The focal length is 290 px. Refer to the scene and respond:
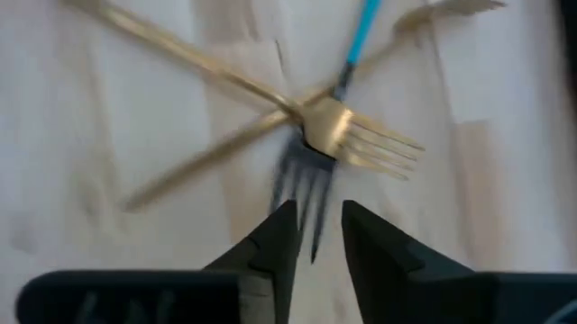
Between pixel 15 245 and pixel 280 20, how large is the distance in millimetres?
155

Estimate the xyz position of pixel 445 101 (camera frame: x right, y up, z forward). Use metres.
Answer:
(0.091, 0.037, 0.174)

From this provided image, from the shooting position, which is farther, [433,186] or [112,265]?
[433,186]

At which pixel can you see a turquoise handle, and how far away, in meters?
(364, 26), 0.162 meters

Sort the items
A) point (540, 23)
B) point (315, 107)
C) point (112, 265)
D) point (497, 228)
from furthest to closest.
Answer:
point (540, 23) > point (497, 228) > point (315, 107) > point (112, 265)

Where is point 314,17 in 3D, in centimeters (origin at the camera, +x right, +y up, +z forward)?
(1.2, 7.8, 15.7)

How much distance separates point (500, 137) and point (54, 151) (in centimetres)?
23.9

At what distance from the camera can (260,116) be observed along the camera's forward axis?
14.6 centimetres

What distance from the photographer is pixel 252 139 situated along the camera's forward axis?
14.4 centimetres

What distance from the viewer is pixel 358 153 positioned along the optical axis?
0.516 feet

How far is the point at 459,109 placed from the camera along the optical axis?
0.176 metres

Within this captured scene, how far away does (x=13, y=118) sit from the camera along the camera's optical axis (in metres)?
0.121

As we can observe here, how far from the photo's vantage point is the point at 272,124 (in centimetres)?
14.7

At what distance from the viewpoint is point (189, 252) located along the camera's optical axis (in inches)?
5.23

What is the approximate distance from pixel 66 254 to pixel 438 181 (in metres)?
0.187

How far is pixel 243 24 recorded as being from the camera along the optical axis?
0.148 m

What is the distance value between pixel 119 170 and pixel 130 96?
34mm

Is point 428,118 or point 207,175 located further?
point 428,118

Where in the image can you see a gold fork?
(361, 139)
